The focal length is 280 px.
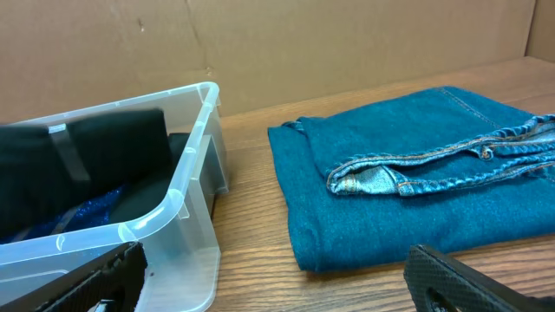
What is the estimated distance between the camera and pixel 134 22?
0.530 metres

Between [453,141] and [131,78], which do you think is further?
[131,78]

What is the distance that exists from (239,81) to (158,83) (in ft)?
0.566

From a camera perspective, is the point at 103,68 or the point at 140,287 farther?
the point at 103,68

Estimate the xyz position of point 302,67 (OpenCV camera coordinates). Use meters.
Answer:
(0.057, -0.183, 0.588)

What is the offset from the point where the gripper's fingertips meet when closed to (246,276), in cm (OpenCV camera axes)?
(-2.9, 9.0, 19.4)

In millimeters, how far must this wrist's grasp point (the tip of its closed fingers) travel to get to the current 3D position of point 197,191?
160

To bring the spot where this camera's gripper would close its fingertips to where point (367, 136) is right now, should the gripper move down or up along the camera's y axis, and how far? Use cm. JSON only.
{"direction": "up", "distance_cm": 5.8}

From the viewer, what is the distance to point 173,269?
23.1 centimetres

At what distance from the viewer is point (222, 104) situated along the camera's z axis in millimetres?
623

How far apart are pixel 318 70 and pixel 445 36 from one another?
0.860 feet

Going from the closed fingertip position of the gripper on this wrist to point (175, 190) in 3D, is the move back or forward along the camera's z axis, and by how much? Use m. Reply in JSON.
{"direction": "forward", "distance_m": 0.104}

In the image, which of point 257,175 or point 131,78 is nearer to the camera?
point 257,175

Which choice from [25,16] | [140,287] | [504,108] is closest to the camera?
[140,287]

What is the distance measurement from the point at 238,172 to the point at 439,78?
0.461 meters

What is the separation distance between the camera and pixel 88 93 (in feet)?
1.958

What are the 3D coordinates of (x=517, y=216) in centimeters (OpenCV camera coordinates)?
(21.9, 5.6, 25.2)

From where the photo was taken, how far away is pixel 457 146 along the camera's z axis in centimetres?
30.2

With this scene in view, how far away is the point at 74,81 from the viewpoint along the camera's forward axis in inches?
22.93

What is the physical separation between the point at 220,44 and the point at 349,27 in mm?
257

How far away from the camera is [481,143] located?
303 millimetres

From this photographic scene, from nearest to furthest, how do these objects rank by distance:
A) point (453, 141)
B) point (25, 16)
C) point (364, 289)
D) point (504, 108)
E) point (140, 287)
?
point (140, 287), point (364, 289), point (453, 141), point (504, 108), point (25, 16)

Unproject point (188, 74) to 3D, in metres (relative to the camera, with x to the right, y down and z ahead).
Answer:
(-0.180, -0.167, 0.587)

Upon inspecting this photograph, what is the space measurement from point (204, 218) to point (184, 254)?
45mm

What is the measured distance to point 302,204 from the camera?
287 millimetres

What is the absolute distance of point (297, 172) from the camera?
32.8 centimetres

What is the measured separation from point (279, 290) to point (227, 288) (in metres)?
0.054
